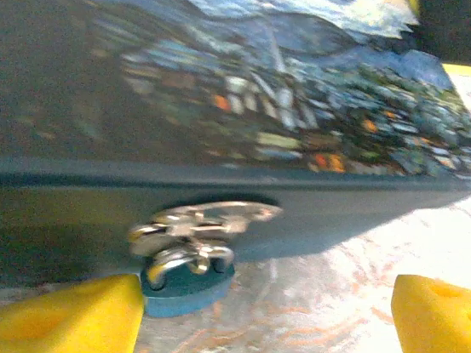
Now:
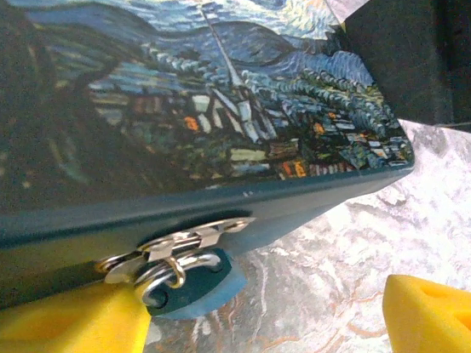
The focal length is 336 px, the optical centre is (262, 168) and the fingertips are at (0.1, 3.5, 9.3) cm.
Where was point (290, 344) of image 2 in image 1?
[298, 316]
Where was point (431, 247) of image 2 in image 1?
out of view
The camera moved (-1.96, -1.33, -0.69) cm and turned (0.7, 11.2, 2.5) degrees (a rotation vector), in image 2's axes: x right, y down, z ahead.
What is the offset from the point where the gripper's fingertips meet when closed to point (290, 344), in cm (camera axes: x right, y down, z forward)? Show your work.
Match in image 1: (298, 316)
Lens distortion: small
Corrected for the turn = (298, 316) rotated by (-0.7, -11.2, -2.5) degrees = (239, 320)
Disparity in x = 239 − 290 = -51 px
Pixels from centre = 239 − 262 = -23 px
Depth = (focal length × move right − pixels from centre × move ahead) / disparity = (336 × (-1.96) − (-23) × (-0.69)) / (-51) = (-658.56 − 15.87) / (-51) = -674.43 / (-51) = 13.2 cm
Right of the camera = (x − centre x) × depth / focal length = (290 − 262) × 13.2 / 336 = 1.1 cm
Down from the camera = (y − centre y) × depth / focal length = (344 − 168) × 13.2 / 336 = 6.9 cm
Offset = (right, down, depth) − fingertips = (1.1, 6.9, 13.2) − (0.1, 3.5, 9.3) = (1.0, 3.4, 3.9) cm
Between the fingers? no
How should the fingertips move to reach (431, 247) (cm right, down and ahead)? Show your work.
Match in image 1: out of view, so can't triangulate
Depth by eye ≈ 24.9 cm
Right of the camera ≈ 12.7 cm
Down from the camera ≈ 5.9 cm
Offset = (right, down, depth) − fingertips = (12.7, 5.9, 24.9) − (0.1, 3.5, 9.3) = (12.6, 2.4, 15.6) cm
Between the fingers? no
